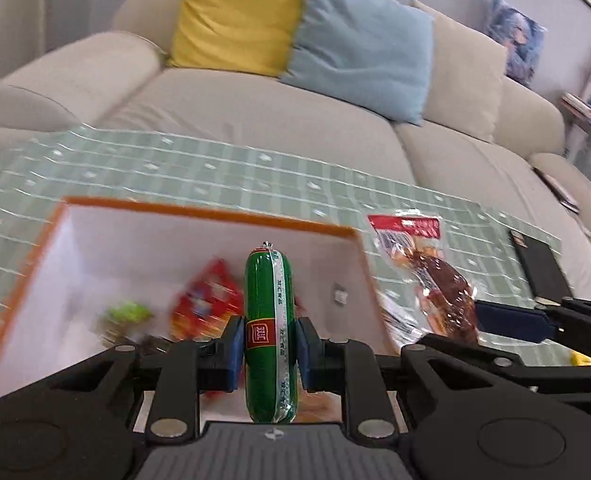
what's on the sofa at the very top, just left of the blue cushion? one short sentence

It's a yellow cushion.

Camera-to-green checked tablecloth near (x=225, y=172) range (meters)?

0.589m

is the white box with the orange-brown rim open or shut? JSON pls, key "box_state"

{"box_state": "open"}

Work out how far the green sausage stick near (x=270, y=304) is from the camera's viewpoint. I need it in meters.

0.144m

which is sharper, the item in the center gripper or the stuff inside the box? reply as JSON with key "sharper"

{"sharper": "item in the center gripper"}

